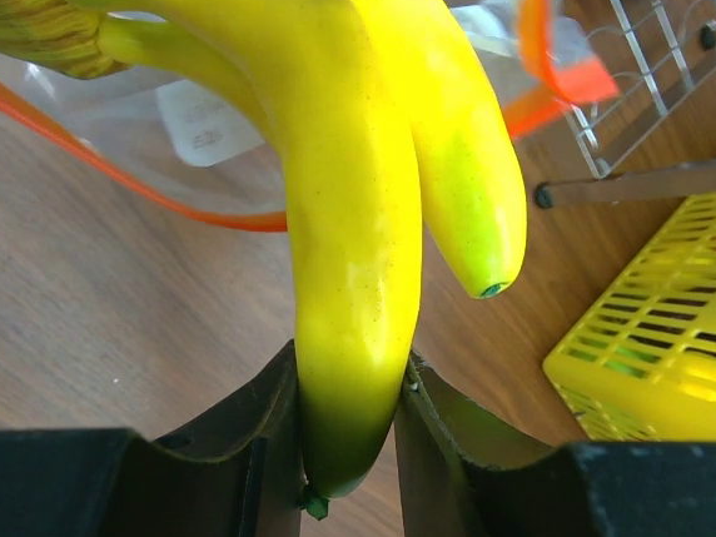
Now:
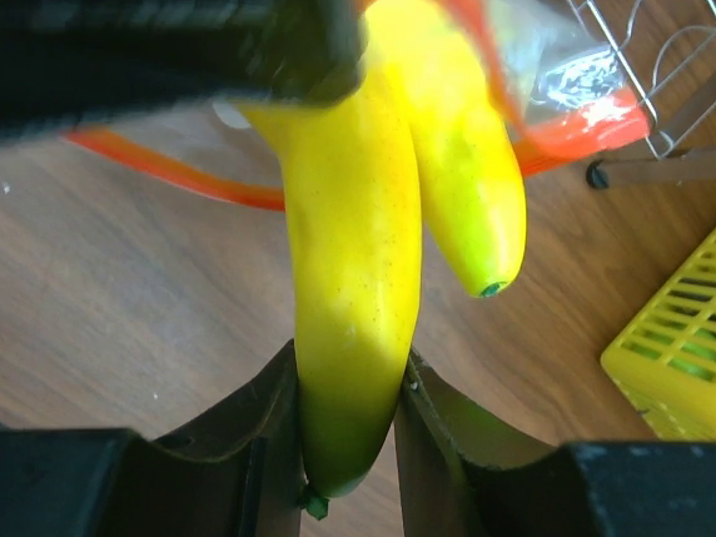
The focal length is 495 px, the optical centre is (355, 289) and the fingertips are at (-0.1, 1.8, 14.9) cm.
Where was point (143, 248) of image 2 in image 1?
[115, 227]
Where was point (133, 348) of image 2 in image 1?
[96, 329]
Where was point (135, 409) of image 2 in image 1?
[93, 394]
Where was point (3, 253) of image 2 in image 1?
out of view
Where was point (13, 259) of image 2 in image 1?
out of view
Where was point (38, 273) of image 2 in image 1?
[1, 244]
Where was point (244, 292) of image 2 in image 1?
[215, 279]
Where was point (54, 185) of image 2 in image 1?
[28, 155]
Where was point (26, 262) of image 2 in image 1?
out of view
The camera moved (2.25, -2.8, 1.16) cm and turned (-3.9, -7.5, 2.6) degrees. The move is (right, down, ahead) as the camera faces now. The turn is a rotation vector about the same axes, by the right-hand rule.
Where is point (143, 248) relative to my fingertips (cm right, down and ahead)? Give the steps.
Same point in image 1: (115, 227)
Lens distortion: small
With the camera's turn undone = (115, 227) rotated by (3.9, 7.5, -2.6) degrees = (186, 206)
Shift in x = 186 − 143 = 43 px
Pixels from centre = 186 − 355 = -169 px
Depth = (focal length × move right − pixels from centre × move ahead) ÷ shift = (495 × 2.25 − (-169) × 1.16) ÷ 43 = (1113.75 − (-196.04)) ÷ 43 = 1309.79 ÷ 43 = 30.5 cm
Right of the camera ≈ -13.2 cm
Down from the camera ≈ -2.6 cm
Offset = (right, down, depth) − fingertips = (-13.2, -2.6, 30.5) − (-0.1, 1.8, 14.9) = (-13.1, -4.4, 15.6) cm
Between the fingers? no
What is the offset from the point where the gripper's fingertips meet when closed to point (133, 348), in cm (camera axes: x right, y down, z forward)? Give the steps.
Same point in image 1: (96, 329)
Lens distortion: small
With the camera's turn undone = (96, 329) rotated by (3.9, 7.5, -2.6) degrees = (176, 303)
Shift in y = 303 − 348 = -45 px
Pixels from centre = 303 − 289 = 14 px
Depth = (focal length × move down − pixels from centre × move ahead) ÷ shift = (495 × (-2.8) − 14 × 1.16) ÷ (-45) = (-1386 − 16.24) ÷ (-45) = -1402.24 ÷ (-45) = 31.2 cm
Right of the camera ≈ -14.2 cm
Down from the camera ≈ 3.8 cm
Offset = (right, down, depth) − fingertips = (-14.2, 3.8, 31.2) − (-0.1, 1.8, 14.9) = (-14.1, 2.0, 16.3) cm
Between the fingers? no
